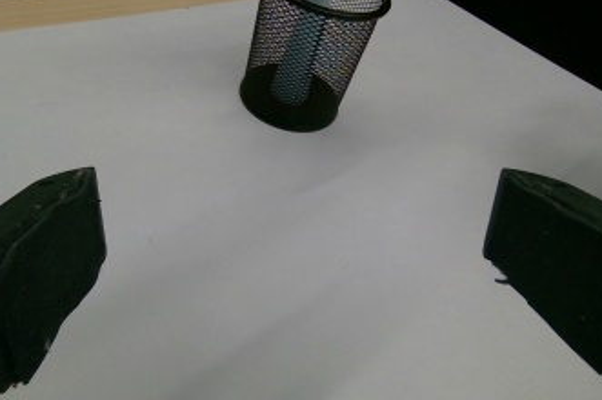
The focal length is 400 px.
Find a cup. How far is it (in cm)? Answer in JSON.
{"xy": [348, 46], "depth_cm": 25.5}
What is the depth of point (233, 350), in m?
0.188
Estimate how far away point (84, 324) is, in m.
0.181
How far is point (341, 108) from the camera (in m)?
0.340
